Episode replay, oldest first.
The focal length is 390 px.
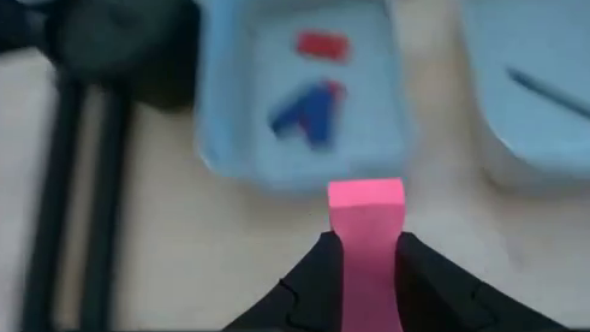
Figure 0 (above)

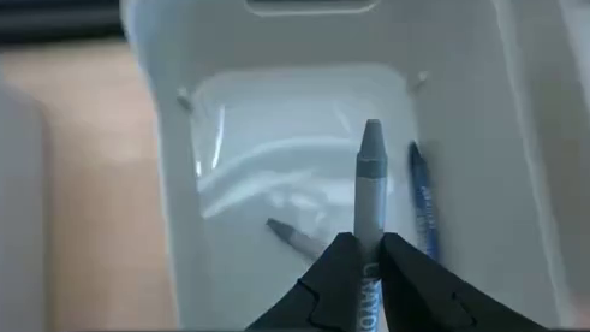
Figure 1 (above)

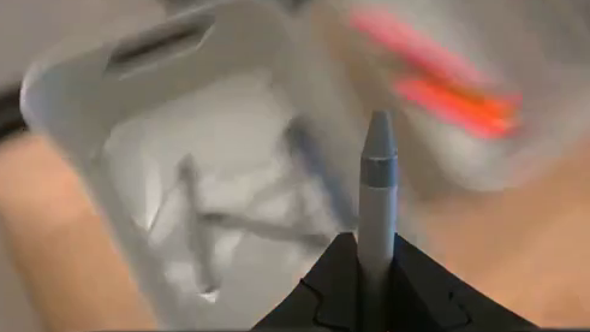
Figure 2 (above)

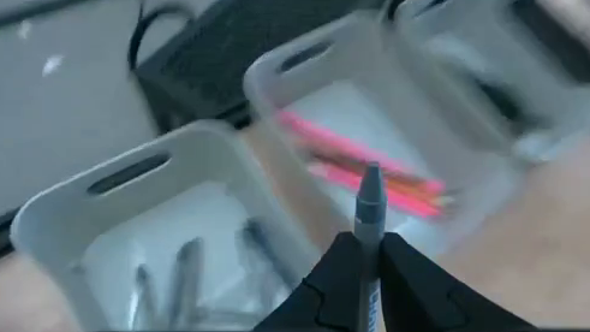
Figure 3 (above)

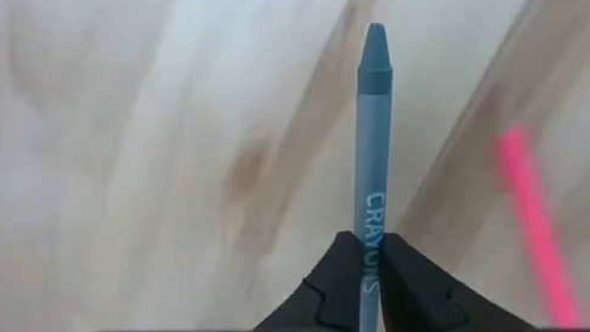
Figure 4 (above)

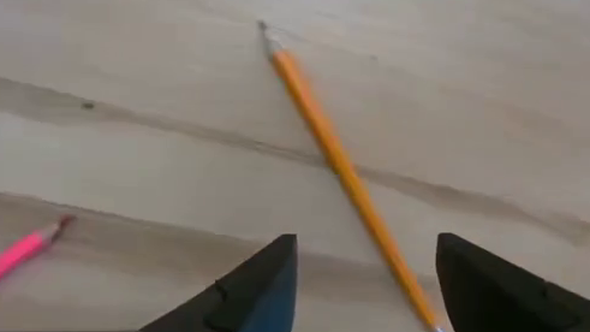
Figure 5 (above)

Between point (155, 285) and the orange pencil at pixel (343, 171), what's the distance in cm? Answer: It comes to 11 cm.
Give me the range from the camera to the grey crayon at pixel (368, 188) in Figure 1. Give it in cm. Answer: It's roughly 10 cm from the lens.
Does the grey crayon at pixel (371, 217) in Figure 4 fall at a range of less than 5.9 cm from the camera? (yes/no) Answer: no
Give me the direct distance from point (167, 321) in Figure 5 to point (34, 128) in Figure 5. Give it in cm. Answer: Somewhere around 15 cm.
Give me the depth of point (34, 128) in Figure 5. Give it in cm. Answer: 17 cm from the camera.
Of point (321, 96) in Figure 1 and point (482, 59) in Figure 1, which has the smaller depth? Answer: I'd say point (482, 59) in Figure 1.
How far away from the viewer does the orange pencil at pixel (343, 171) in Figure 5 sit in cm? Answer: The camera is 18 cm from the orange pencil at pixel (343, 171) in Figure 5.
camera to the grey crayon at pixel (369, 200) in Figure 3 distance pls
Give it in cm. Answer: Looks like 10 cm.
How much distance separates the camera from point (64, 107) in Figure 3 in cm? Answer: Estimated at 127 cm.
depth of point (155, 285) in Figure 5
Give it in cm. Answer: Point (155, 285) in Figure 5 sits about 19 cm away.
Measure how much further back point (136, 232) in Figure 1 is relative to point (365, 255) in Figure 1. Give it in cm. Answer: About 10 cm further away.
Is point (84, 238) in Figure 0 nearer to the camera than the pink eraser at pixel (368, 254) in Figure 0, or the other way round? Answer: It's the pink eraser at pixel (368, 254) in Figure 0.
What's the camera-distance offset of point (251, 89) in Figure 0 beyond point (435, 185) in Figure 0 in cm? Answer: It's 6 cm farther away.
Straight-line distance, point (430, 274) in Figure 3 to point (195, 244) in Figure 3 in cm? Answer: About 26 cm, straight-line.
